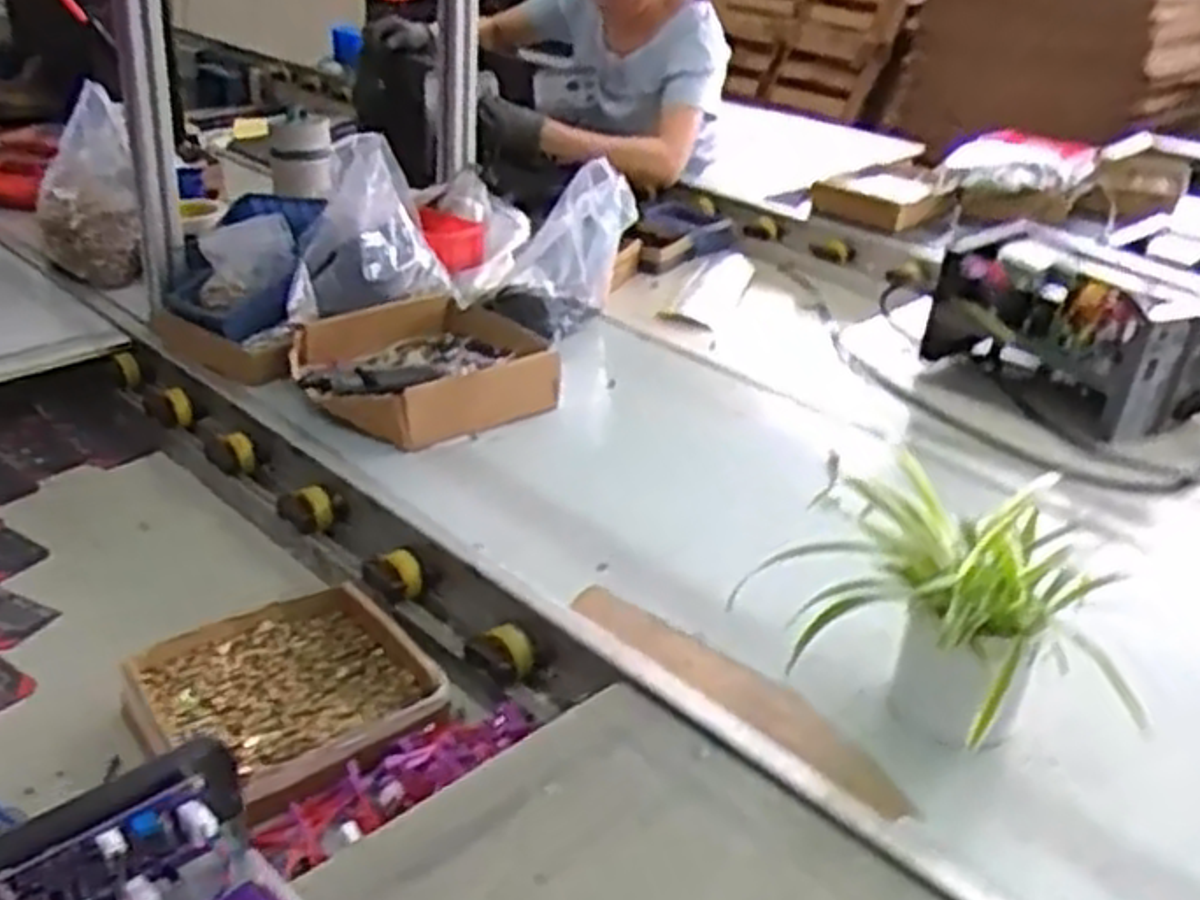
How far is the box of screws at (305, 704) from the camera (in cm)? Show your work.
Edge pixels: (146, 756), (384, 611)
True span ≈ 22.5 cm
Apparent span = √((384 − 146)² + (756 − 611)²) = 279 px
Focal length ≈ 1150 px
Distance = focal length × true span / apparent span = 1150 × 22.5 / 279 = 92.7 cm
